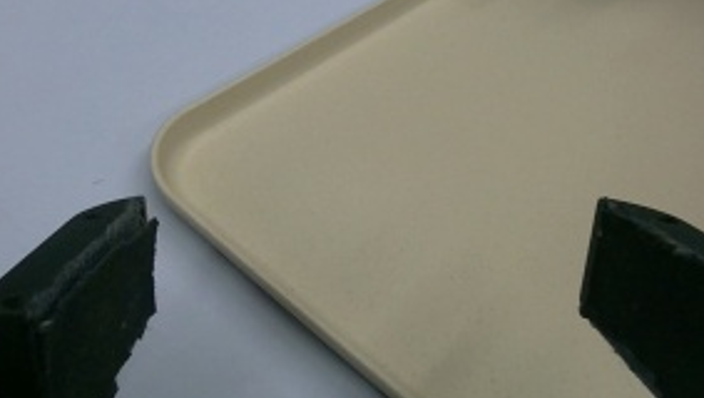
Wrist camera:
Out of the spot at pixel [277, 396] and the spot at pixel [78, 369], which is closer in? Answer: spot at pixel [78, 369]
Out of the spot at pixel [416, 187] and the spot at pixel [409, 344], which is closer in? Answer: spot at pixel [409, 344]
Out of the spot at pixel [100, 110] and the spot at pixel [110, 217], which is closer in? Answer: spot at pixel [110, 217]
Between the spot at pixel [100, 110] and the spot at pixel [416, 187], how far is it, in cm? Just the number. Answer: 14.3
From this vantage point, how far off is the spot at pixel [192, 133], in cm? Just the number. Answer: 22.2
